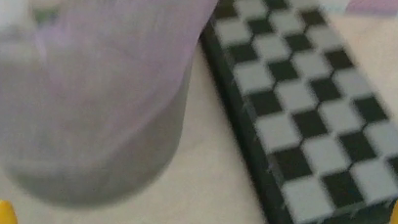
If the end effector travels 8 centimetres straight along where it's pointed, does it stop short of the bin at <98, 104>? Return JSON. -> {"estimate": true}
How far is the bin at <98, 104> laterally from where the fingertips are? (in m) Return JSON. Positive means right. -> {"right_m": -0.054}
